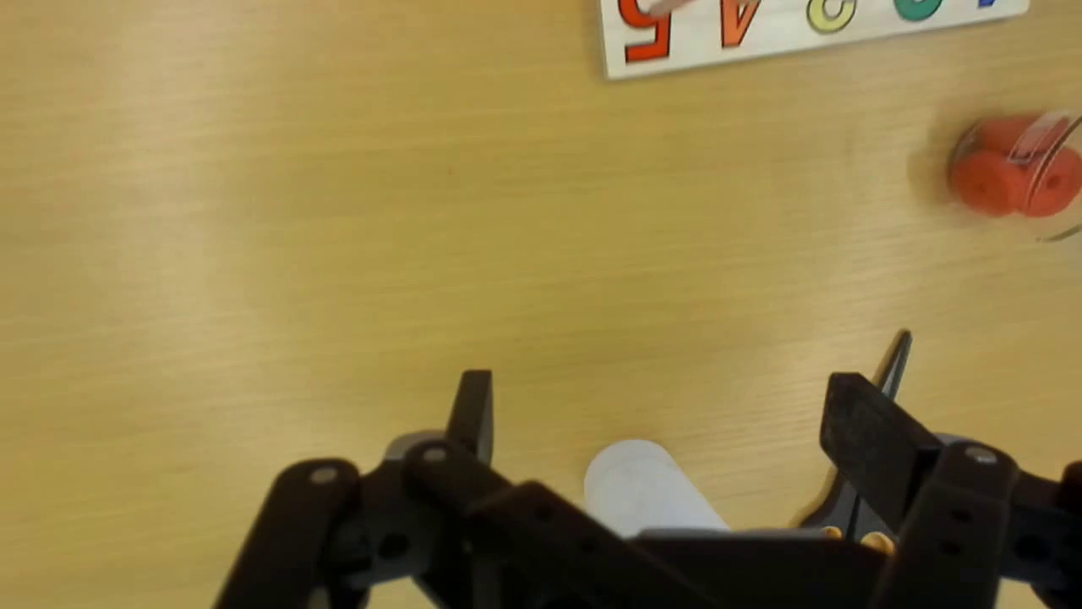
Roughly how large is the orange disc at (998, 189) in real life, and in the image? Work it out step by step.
Actual span ≈ 3.9 cm
Opposite edges: (959, 161), (1021, 205)
Span in the image = √((1021 - 959)² + (205 - 161)²) = 76 px
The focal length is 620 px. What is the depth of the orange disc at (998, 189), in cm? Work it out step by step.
Depth = focal length × actual span / span in the image = 620 × 3.9 / 76 = 31.8 cm
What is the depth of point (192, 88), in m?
0.289
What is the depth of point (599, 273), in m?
0.342
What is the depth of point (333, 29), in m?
0.288
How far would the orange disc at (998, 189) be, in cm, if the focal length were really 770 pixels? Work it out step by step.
Depth = focal length × actual span / span in the image = 770 × 3.9 / 76 = 39.5 cm
